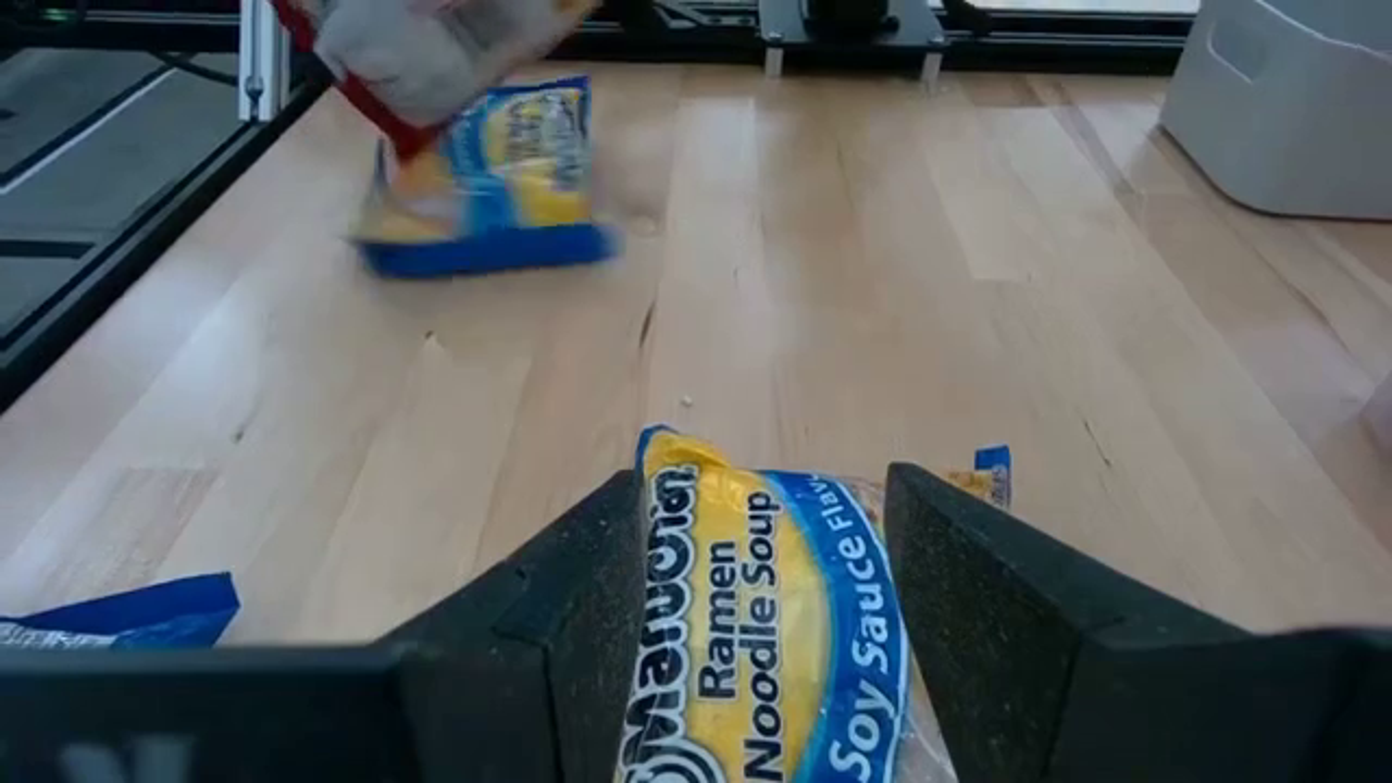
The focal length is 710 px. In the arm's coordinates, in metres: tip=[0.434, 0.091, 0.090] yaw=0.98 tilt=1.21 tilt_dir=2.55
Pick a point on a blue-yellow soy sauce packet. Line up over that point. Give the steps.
Blue-yellow soy sauce packet: pixel (749, 588)
Where the gripper would land: (743, 699)
Gap right in the image ≈ 0.003 m
Gap up in the image ≈ 0.025 m
Image right, in the arm's axes = (cos(yaw), sin(yaw)) = (cos(0.98), sin(0.98)) = (0.557, 0.830)
Image up, in the arm's axes = (-sin(yaw), cos(yaw)) = (-0.830, 0.557)
Move = gap right × image right + gap up × image up = 0.003 × (0.557, 0.830) + 0.025 × (-0.830, 0.557) = (-0.019, 0.016) m
New position = tip + move = (0.434, 0.091) + (-0.019, 0.016) = (0.415, 0.107) m
Distance to move = √((-0.019)² + 0.016²) = 0.025 m
Already lined up (within 0.02 m)? 0.025 ≥ 0.02, so no
